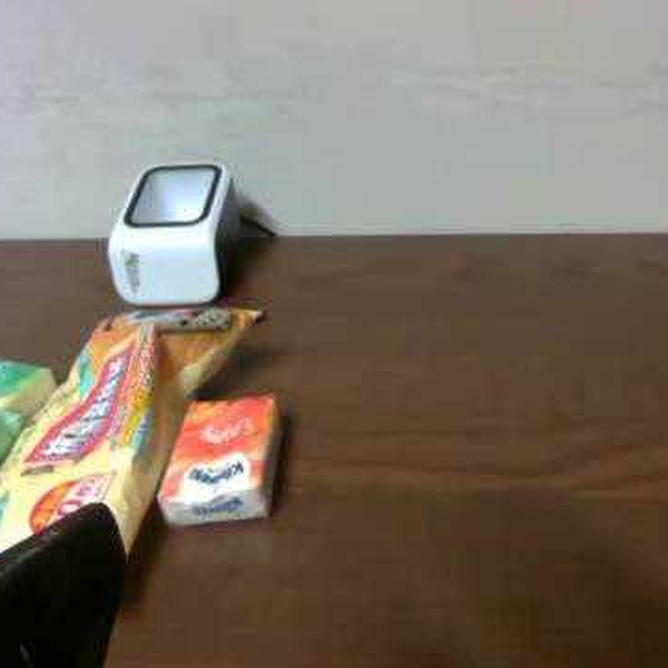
### Seen in the photo, is the orange box near (218,485) positioned left or right of the yellow snack bag near (89,455)?
right

### Can you tell me which way the gripper should slide sideways to line up with the white barcode scanner?
left

### In the image, is the orange box near (218,485) down or up with respect to the white barcode scanner?
down

### In the camera image, is the yellow snack bag near (89,455) up or down from the white barcode scanner?
down

